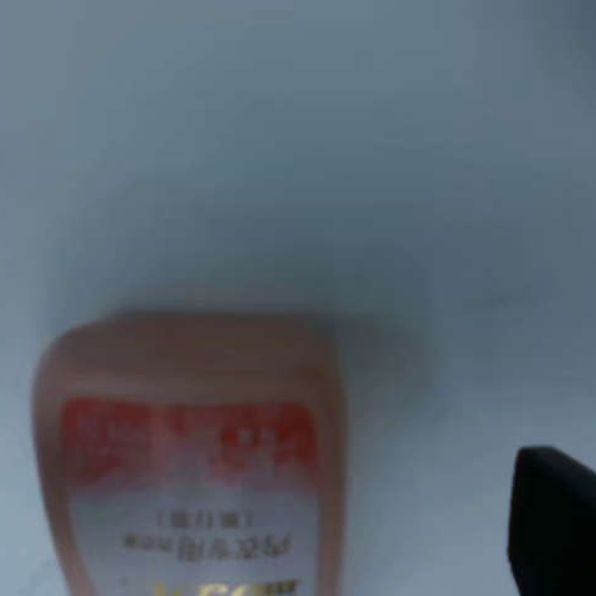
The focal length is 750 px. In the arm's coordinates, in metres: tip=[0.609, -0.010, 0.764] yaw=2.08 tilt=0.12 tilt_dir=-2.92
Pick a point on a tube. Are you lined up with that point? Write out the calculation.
Tube: pixel (191, 448)
Going straight down, the gripper lands at: (242, 495)
Gap right in the picture ≈ -0.008 m
Gap up in the picture ≈ 0.009 m
Picture right, in the arm's axes = (cos(yaw), sin(yaw)) = (cos(2.08), sin(2.08)) = (-0.487, 0.873)
Picture up, in the arm's axes = (-sin(yaw), cos(yaw)) = (-0.873, -0.487)
Move = gap right · picture right + gap up · picture up = -0.008 · (-0.487, 0.873) + 0.009 · (-0.873, -0.487) = (-0.004, -0.011) m
Goal = tip + move = (0.609, -0.010) + (-0.004, -0.011) = (0.605, -0.021) m
Length of the move = √((-0.004)² + (-0.011)²) = 0.012 m
Lined up (within 0.02 m)? 0.012 < 0.02, so yes
